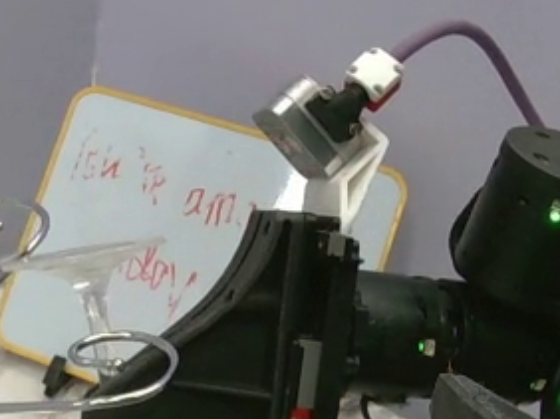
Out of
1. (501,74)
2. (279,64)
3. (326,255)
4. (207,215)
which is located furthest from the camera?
(279,64)

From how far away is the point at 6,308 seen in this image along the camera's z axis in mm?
759

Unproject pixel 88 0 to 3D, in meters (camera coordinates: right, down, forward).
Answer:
(-0.217, -0.233, 0.894)

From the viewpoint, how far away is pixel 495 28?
68.8 centimetres

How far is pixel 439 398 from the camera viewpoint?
148mm

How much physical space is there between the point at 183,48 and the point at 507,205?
61.2 centimetres

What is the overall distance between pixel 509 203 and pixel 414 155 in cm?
45.3

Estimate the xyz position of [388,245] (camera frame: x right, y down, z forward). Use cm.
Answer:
(9.9, 3.4, 72.3)

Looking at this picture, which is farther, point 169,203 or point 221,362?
point 169,203

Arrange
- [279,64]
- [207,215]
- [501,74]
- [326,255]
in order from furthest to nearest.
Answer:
[279,64] → [207,215] → [501,74] → [326,255]

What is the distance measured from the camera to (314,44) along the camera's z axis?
0.79 metres

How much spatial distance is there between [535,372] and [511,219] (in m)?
0.07

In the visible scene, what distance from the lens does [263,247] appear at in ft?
1.04

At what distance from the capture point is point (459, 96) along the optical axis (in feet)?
2.38

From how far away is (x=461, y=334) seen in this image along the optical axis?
33.5cm

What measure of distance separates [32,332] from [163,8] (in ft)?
1.24

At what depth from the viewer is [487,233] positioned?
32.6cm

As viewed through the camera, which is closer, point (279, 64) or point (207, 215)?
point (207, 215)

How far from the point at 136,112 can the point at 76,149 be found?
0.234 ft

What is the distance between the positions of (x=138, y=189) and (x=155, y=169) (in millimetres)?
26

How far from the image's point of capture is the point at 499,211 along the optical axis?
32.1 cm

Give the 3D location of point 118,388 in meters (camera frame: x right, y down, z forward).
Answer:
(-0.067, 0.074, 0.313)
